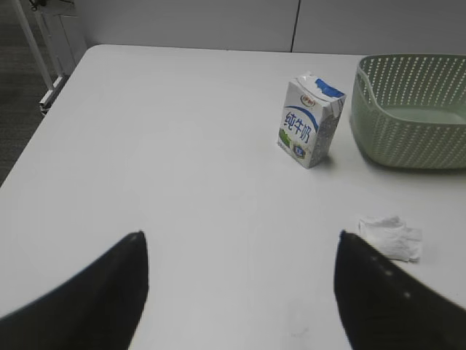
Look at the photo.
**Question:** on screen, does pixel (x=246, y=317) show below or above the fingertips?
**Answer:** below

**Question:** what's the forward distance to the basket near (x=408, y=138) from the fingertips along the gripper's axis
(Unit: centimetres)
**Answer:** 31.4

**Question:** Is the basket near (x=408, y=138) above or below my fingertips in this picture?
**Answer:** above

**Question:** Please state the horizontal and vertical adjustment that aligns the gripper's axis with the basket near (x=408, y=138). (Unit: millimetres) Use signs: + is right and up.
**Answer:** (+202, -49)

